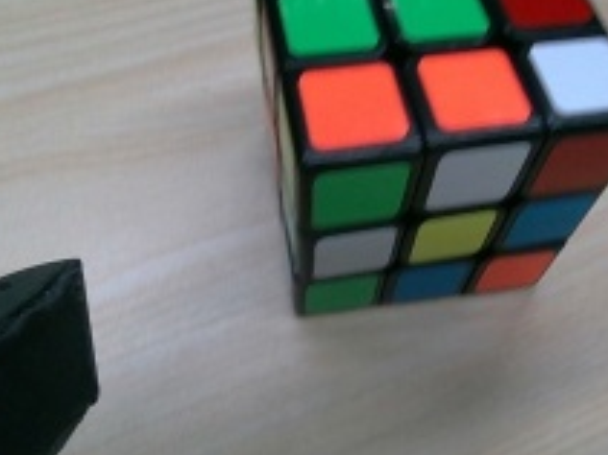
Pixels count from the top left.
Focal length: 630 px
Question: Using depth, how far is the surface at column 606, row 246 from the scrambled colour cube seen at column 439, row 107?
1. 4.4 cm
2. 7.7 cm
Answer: 2

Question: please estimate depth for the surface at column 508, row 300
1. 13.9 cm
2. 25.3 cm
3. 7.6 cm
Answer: 1

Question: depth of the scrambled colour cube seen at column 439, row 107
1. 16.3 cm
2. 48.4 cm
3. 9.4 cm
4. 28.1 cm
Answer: 3

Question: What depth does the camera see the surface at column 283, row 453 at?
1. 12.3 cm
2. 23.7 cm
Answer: 1

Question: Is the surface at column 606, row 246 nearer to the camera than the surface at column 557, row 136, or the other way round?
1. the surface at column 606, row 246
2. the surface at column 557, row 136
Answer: 2

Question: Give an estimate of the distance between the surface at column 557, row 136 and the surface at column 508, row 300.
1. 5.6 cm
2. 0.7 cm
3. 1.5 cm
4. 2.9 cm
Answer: 1

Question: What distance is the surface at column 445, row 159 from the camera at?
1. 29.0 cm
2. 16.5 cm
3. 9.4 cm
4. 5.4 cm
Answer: 3

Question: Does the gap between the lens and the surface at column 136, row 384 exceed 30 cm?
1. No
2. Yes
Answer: 1

